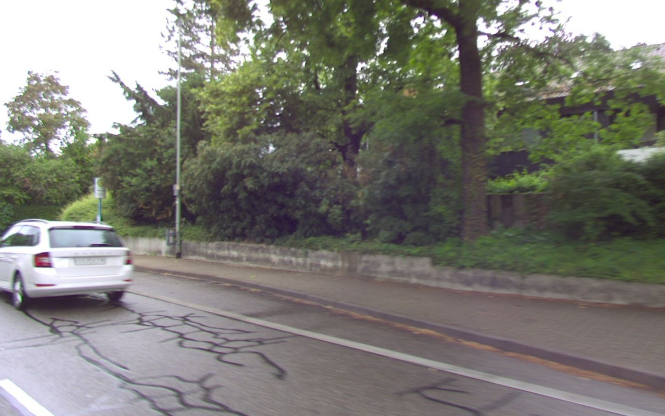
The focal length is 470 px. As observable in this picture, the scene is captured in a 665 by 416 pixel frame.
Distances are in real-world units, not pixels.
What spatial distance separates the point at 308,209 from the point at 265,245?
1.70 metres

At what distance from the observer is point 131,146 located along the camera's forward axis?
735 inches

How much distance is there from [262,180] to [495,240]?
265 inches

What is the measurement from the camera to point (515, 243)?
33.4 feet

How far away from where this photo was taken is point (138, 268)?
23.4ft

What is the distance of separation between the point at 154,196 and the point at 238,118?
18.8ft

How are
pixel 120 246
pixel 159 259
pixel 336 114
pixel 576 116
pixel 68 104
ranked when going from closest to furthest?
pixel 120 246 < pixel 159 259 < pixel 576 116 < pixel 336 114 < pixel 68 104

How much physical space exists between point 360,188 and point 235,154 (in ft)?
12.5

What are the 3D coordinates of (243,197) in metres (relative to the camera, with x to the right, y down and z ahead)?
(-2.87, -0.32, 15.31)

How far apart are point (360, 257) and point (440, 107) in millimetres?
3854

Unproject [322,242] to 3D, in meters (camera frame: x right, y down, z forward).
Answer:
(-0.26, 0.92, 12.84)

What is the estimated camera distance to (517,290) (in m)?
8.54

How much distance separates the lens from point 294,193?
14.0 m

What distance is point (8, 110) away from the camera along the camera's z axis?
3704cm

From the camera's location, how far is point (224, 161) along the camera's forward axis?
46.9 ft

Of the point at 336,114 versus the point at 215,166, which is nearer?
the point at 215,166

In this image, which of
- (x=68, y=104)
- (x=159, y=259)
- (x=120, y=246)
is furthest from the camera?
(x=68, y=104)

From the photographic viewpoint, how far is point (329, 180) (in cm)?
1267

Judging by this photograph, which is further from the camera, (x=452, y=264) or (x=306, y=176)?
(x=306, y=176)

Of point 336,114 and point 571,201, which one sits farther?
point 336,114

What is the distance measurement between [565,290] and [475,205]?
2.95 meters

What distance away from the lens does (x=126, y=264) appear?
23.1ft

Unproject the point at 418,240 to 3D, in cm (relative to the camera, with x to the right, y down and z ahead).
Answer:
(199, 72, 1067)
